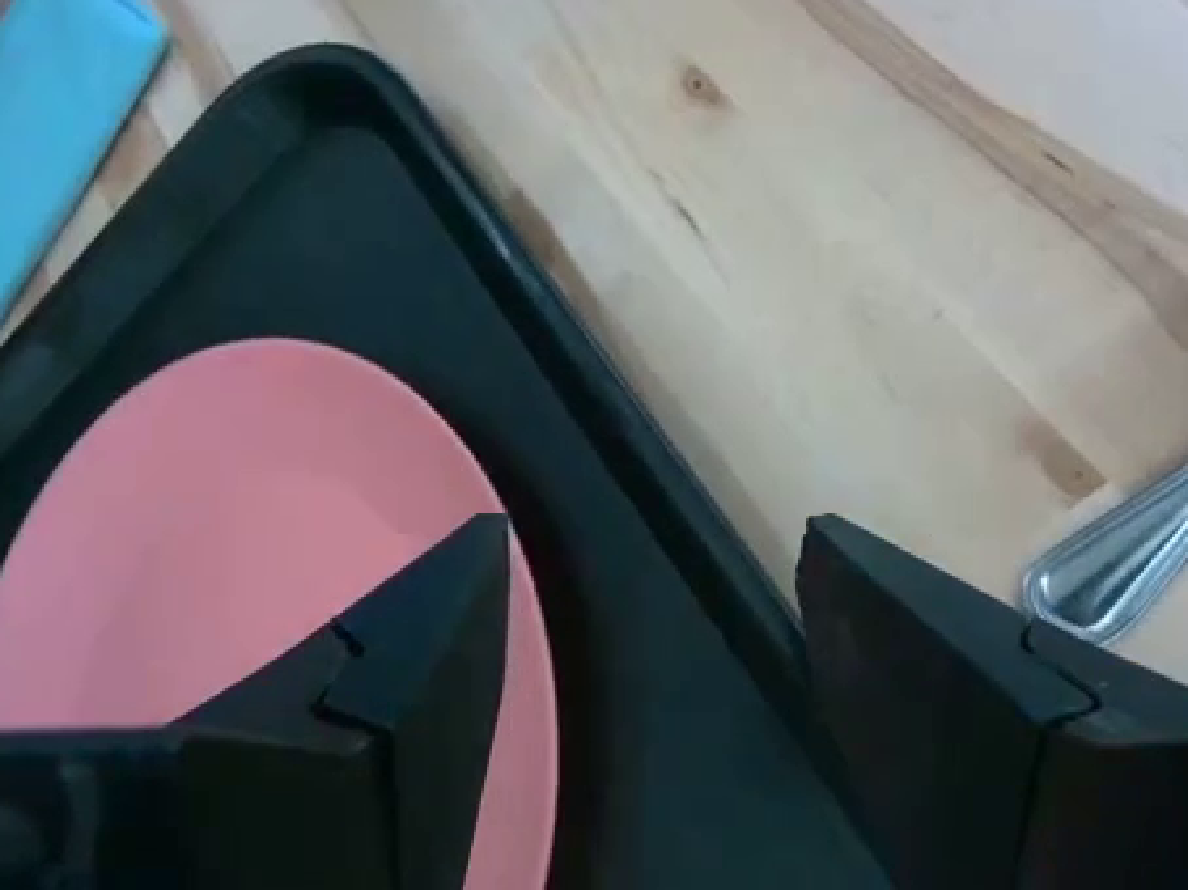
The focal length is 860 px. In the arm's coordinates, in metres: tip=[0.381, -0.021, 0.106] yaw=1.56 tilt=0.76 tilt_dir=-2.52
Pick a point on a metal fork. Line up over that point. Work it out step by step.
Metal fork: pixel (1095, 585)
Spot straight below the gripper: (867, 589)
Offset right in the image ≈ 0.048 m
Offset up in the image ≈ 0.001 m
Image right, in the arm's axes = (cos(yaw), sin(yaw)) = (cos(1.56), sin(1.56)) = (0.011, 1.000)
Image up, in the arm's axes = (-sin(yaw), cos(yaw)) = (-1.000, 0.011)
Move = offset right × image right + offset up × image up = 0.048 × (0.011, 1.000) + 0.001 × (-1.000, 0.011) = (0.000, 0.048) m
Goal = tip + move = (0.381, -0.021) + (0.000, 0.048) = (0.381, 0.027) m
Distance to move = √(0.000² + 0.048²) = 0.048 m
Lined up already (within 0.02 m)? 0.048 ≥ 0.02, so no
